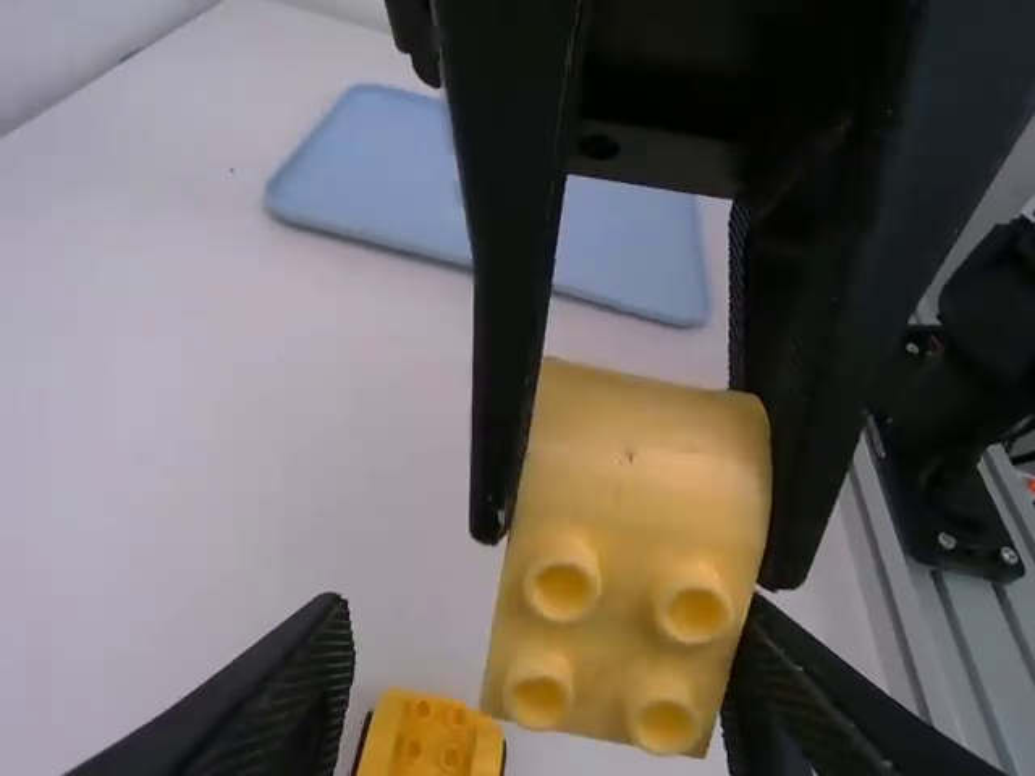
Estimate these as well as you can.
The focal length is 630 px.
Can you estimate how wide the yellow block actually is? 3.1 cm
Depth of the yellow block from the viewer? 7.7 cm
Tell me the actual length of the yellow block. 4.8 cm
